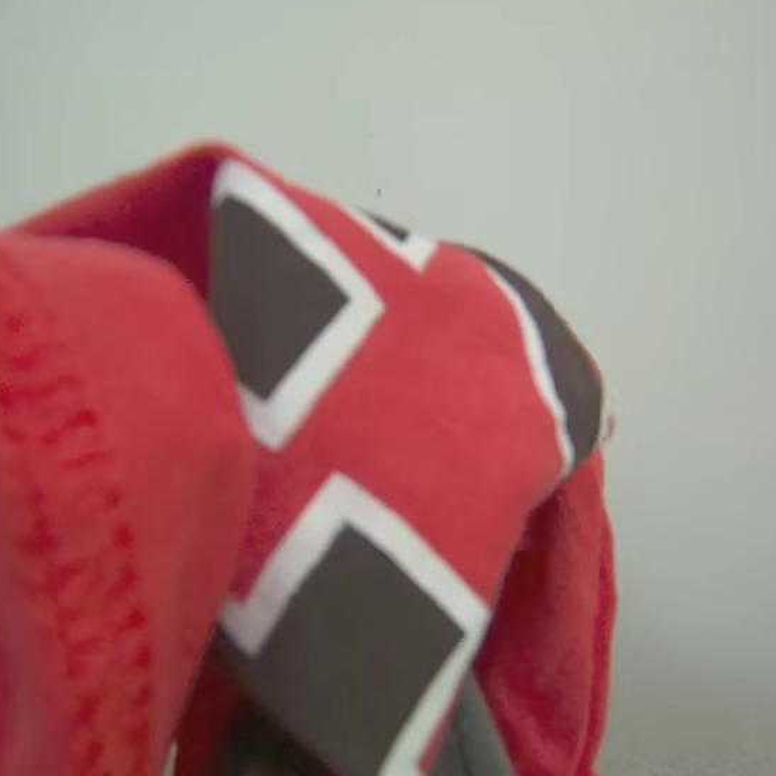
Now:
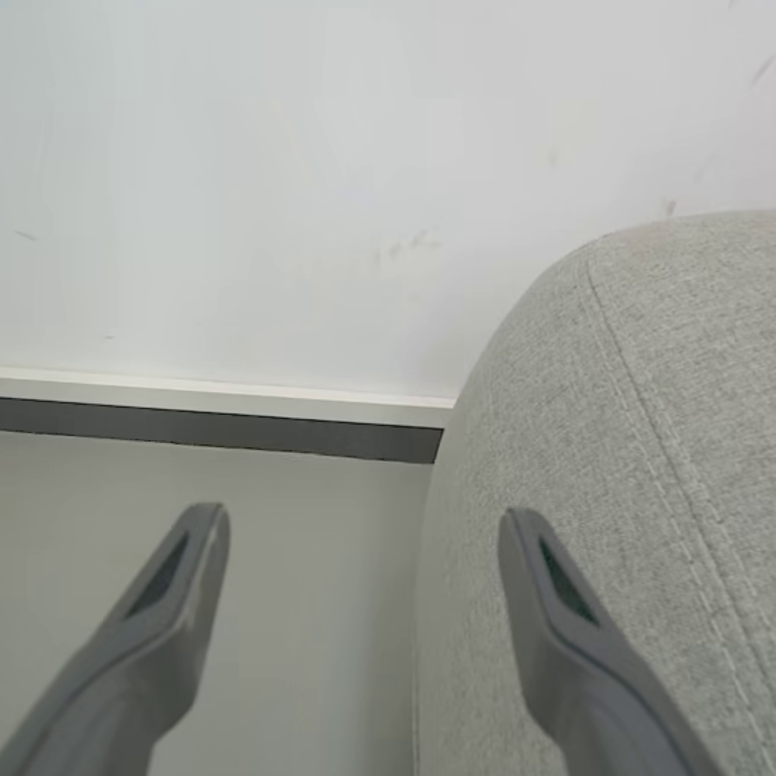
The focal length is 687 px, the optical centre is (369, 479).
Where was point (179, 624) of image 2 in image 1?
moved
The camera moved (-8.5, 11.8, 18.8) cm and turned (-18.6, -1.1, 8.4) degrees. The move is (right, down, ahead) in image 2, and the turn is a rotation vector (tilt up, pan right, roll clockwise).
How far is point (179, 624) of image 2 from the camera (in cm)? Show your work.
Match in image 1: it moved, so can't triangulate
Depth by eye ≈ 8.6 cm
